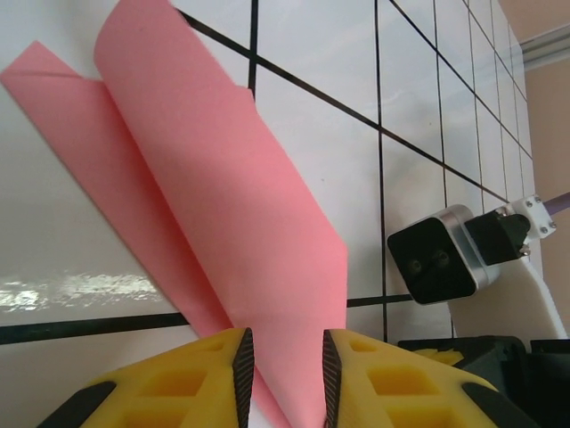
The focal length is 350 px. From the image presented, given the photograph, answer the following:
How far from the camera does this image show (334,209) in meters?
0.171

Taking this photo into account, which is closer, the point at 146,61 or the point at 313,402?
the point at 146,61

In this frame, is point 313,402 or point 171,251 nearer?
point 171,251

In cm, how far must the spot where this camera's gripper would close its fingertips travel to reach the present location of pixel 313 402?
6.9

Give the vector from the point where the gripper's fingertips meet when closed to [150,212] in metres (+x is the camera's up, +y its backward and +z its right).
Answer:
(0.035, -0.011, -0.041)

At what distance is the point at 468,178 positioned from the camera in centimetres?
32.1

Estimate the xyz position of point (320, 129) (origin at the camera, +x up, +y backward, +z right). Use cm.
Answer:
(4.1, -16.8, 1.8)

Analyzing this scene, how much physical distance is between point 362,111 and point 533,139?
0.609m

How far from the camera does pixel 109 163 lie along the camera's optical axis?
9.8 centimetres

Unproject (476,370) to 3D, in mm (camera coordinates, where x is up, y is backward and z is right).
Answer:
(-56, -126, 70)

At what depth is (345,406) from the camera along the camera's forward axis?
6.6cm

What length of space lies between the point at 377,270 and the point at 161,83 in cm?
14.2

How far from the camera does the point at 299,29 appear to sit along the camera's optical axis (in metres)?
0.164

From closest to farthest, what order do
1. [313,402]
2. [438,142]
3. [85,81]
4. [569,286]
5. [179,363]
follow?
[179,363], [85,81], [313,402], [438,142], [569,286]

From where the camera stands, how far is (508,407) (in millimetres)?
56

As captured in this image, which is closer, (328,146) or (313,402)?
(313,402)

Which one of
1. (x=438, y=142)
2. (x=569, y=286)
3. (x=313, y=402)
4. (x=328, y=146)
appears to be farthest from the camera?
(x=569, y=286)

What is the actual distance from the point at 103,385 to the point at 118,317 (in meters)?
0.036

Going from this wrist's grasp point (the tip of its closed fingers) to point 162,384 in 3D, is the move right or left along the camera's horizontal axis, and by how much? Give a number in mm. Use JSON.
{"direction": "left", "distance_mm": 25}

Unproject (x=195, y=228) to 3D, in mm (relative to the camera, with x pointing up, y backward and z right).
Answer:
(-4, -114, -28)

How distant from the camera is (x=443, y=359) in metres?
0.139

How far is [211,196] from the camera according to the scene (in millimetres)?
119

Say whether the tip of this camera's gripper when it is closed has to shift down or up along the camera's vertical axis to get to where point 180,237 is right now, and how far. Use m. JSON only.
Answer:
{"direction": "up", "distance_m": 0.027}

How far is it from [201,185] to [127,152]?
25mm

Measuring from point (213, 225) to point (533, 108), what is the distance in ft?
2.459

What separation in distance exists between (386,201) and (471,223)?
2.14 inches

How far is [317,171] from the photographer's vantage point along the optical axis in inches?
6.44
